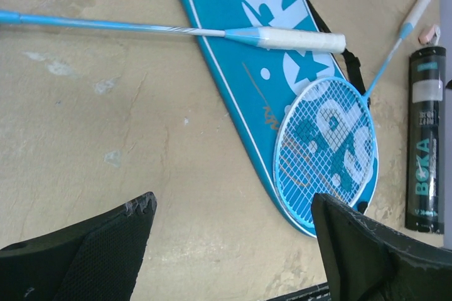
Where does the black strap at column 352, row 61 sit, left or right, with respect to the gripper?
Easy: right.
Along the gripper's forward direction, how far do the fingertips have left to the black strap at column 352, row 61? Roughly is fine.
Roughly 0.35 m.
